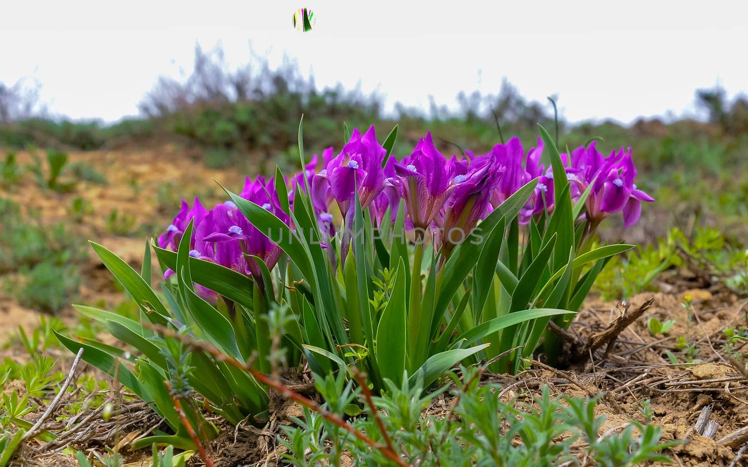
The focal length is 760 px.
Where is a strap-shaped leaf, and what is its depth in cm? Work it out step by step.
Position in the image: (392, 333)
Edge pixels: (390, 378), (399, 267)
Size in pixels = √((399 - 390)² + (378 - 267)²) = 111 px
Real size ≈ 5.3 cm
Distance from the camera = focal length × real size / size in pixels = 760 × 5.3 / 111 = 36.3 cm
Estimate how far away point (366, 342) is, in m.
0.38
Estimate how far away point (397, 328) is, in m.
0.36
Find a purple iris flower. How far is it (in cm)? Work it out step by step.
Position in the image: (242, 231)
Edge pixels: (221, 265), (272, 179)
Size in pixels = √((272 - 221)² + (265 - 179)²) = 100 px
Real size ≈ 5.1 cm
Distance from the camera = focal length × real size / size in pixels = 760 × 5.1 / 100 = 38.8 cm
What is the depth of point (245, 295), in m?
0.39
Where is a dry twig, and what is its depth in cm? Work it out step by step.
Position in the image: (54, 400)
Edge pixels: (27, 440), (82, 347)
Size in pixels = √((82 - 27)² + (440 - 347)²) = 108 px
Real size ≈ 5.1 cm
Distance from the camera = focal length × real size / size in pixels = 760 × 5.1 / 108 = 35.9 cm
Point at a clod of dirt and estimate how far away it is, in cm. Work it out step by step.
Position in the image: (711, 371)
Edge pixels: (691, 371), (734, 371)
Size in pixels = 734 - 691 = 43 px
Real size ≈ 2.3 cm
Distance from the camera = focal length × real size / size in pixels = 760 × 2.3 / 43 = 40.7 cm
